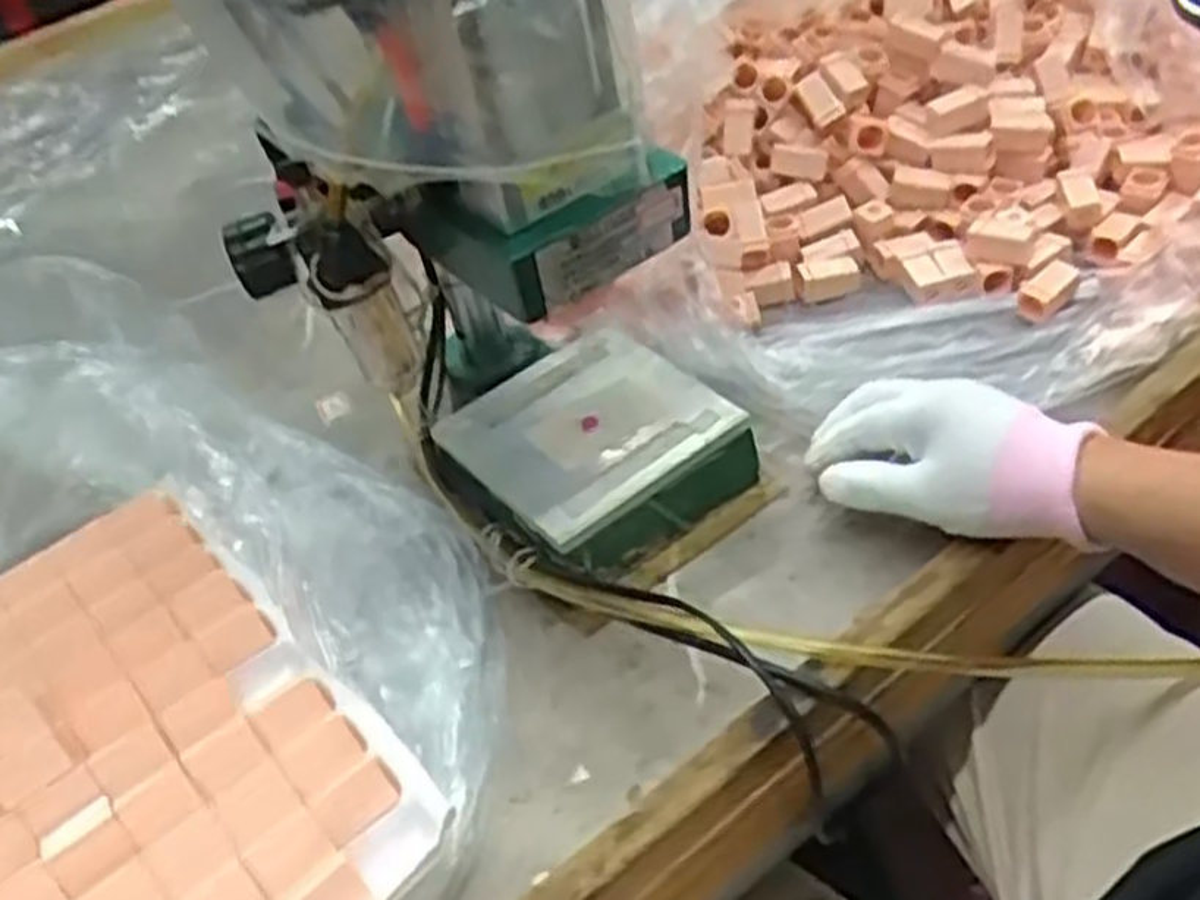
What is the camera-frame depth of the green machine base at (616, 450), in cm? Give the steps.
Edge pixels: (481, 508), (693, 376)
True size across the view ~ 13.1 cm
Size in pixels = sqrt((693 - 481)**2 + (508 - 376)**2) = 250 px
Focal length ~ 1150 px
Distance from the camera = focal length * true size / size in pixels = 1150 * 13.1 / 250 = 60.3 cm
